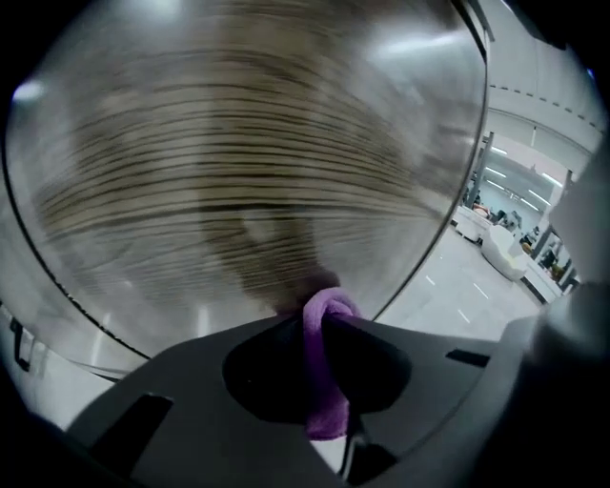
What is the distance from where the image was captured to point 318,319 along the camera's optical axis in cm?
9.4

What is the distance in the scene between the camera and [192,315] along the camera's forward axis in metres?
0.072

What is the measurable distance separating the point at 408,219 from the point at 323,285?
0.283ft

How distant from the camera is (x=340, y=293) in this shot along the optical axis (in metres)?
0.115

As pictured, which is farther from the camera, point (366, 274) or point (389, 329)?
point (366, 274)

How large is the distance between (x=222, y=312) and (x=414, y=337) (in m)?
0.110

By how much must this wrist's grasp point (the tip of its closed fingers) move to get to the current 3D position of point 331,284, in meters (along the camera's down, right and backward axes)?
(-0.018, 0.012, -0.009)

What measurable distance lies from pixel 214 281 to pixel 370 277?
12.5 cm

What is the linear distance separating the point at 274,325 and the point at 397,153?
0.117 meters

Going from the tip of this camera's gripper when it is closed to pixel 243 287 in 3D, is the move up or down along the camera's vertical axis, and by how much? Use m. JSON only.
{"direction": "up", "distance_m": 0.029}

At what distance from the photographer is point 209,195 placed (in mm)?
49

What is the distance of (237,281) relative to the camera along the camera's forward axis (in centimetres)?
7.1

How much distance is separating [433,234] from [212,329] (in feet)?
0.802

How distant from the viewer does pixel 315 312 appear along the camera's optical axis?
9.6 cm

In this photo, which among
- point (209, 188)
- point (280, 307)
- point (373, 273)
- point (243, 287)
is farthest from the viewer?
point (373, 273)

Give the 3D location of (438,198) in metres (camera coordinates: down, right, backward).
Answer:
(-0.041, 0.121, -0.102)

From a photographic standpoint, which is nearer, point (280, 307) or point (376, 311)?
point (280, 307)

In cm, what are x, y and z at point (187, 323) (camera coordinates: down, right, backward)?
(5.6, -8.3, -7.5)

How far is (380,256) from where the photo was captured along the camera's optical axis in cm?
11.3

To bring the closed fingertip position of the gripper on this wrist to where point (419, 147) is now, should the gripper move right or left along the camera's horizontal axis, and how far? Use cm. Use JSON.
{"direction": "right", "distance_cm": 5.8}

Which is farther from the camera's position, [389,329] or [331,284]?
[331,284]

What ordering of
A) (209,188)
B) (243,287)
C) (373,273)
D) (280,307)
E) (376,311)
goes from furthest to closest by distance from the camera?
(376,311), (373,273), (280,307), (243,287), (209,188)

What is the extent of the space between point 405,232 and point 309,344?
11.5cm

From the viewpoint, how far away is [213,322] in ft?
0.275

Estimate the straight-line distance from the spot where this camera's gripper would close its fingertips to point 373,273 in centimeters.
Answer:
6.1

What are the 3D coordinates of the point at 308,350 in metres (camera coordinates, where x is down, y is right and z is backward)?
(0.073, 0.000, -0.085)

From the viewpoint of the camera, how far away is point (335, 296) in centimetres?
11.1
